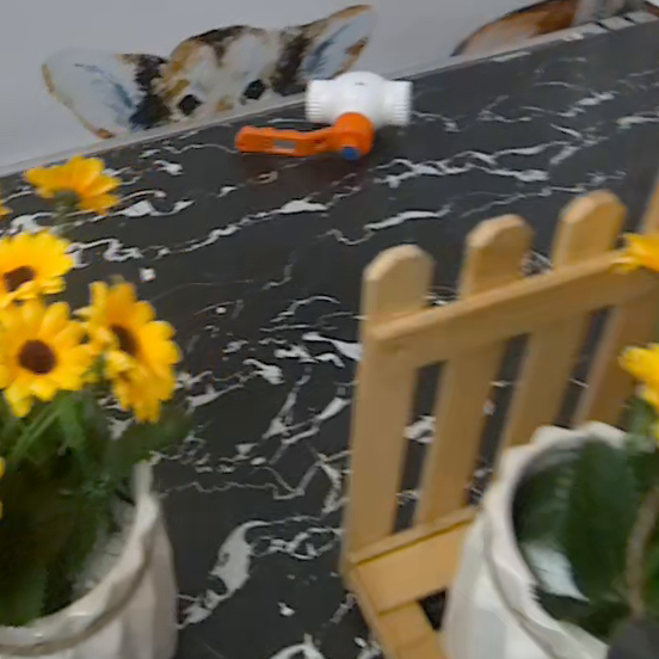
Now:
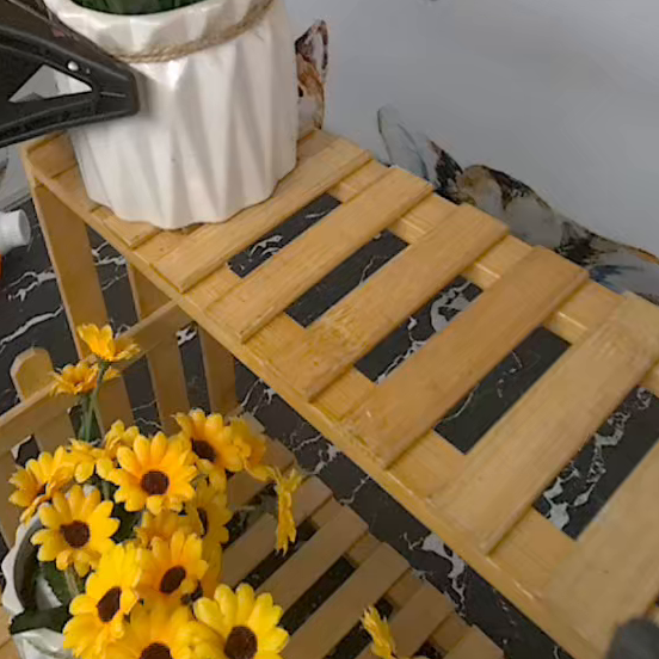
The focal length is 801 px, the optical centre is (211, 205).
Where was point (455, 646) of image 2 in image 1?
out of view
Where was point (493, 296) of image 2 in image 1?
out of view
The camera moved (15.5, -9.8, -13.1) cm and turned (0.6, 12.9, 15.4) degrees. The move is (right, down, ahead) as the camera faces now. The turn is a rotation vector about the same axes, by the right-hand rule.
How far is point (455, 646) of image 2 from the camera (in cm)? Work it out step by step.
In image 1: out of view, so can't triangulate
Depth by eye ≈ 43.1 cm
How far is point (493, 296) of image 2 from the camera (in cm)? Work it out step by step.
In image 1: out of view, so can't triangulate
Depth by eye ≈ 25.7 cm
